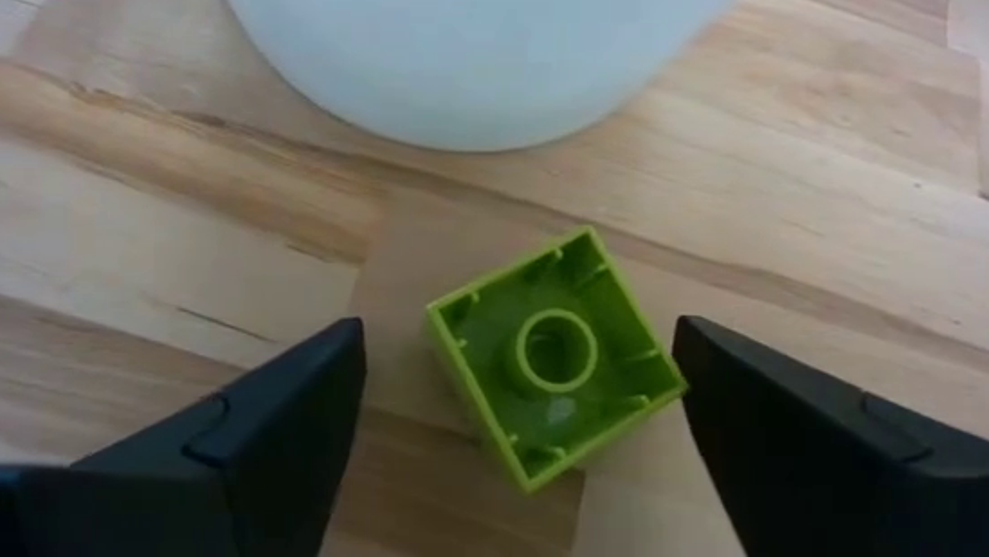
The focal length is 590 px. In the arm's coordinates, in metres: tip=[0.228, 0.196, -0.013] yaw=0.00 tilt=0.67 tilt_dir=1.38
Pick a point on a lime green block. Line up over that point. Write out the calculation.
Lime green block: at (555, 356)
Where the gripper would land: (525, 340)
Error right in the image ≈ 0.003 m
Error up in the image ≈ -0.004 m
Image right, in the arm's axes = (cos(yaw), sin(yaw)) = (cos(0.00), sin(0.00)) = (1.000, 0.000)
Image up, in the arm's axes = (-sin(yaw), cos(yaw)) = (0.000, 1.000)
Move = error right × image right + error up × image up = 0.003 × (1.000, 0.000) + (-0.004) × (0.000, 1.000) = (0.003, -0.004) m
Target = tip + move = (0.228, 0.196) + (0.003, -0.004) = (0.231, 0.192) m
Length of the move = √(0.003² + (-0.004)²) = 0.005 m
Already lined up (within 0.02 m)? 0.005 < 0.02, so yes
